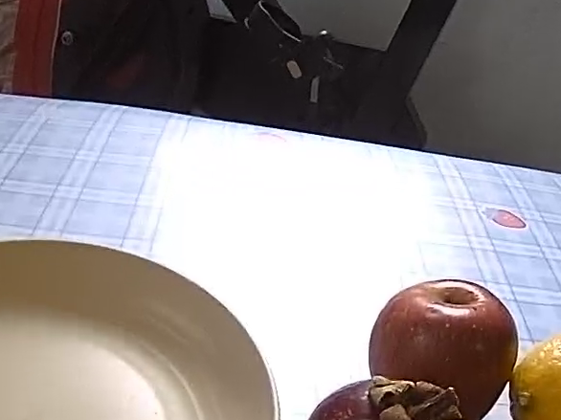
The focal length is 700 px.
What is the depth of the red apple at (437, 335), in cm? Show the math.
Physical size ~ 5.6 cm
Edge pixels: (383, 307), (511, 373)
Size in pixels = sqrt((511 - 383)**2 + (373 - 307)**2) = 144 px
Distance from the camera = focal length * physical size / size in pixels = 700 * 5.6 / 144 = 27.2 cm
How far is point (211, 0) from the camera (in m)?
1.085
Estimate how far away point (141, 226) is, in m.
0.377
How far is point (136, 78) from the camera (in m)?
1.153
